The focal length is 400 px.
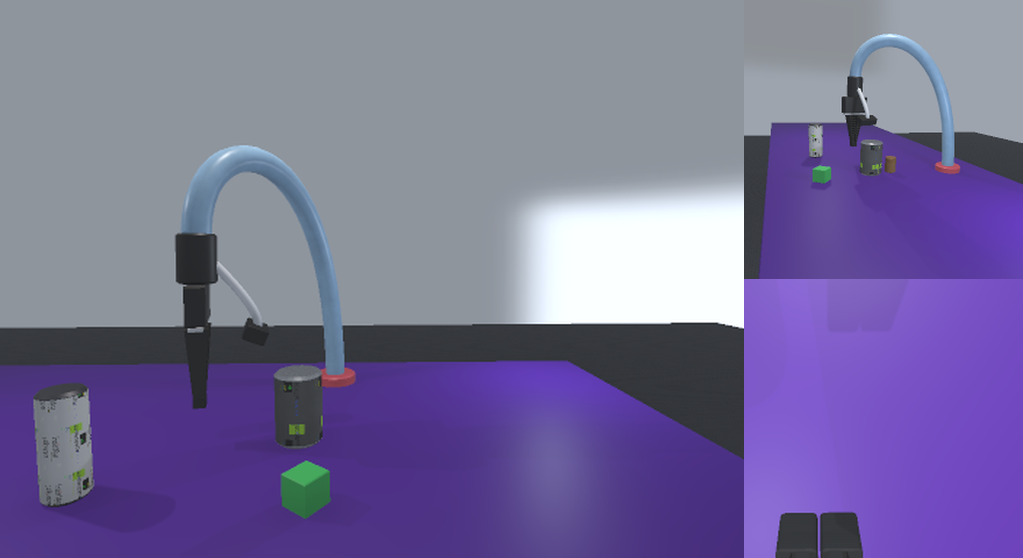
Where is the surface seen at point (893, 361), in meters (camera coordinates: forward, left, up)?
(0.166, -0.004, 0.023)

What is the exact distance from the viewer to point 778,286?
5.81 inches

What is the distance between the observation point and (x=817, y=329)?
0.512 feet

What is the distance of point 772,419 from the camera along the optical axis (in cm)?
16.7

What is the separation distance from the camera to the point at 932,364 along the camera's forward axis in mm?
169

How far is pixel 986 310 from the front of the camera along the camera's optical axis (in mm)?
164

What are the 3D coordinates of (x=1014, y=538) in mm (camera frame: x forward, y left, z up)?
(210, -62, -58)

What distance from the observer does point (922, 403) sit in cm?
17.5

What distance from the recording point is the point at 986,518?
0.20m

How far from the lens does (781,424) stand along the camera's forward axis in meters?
0.17

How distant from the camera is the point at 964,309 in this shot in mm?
162
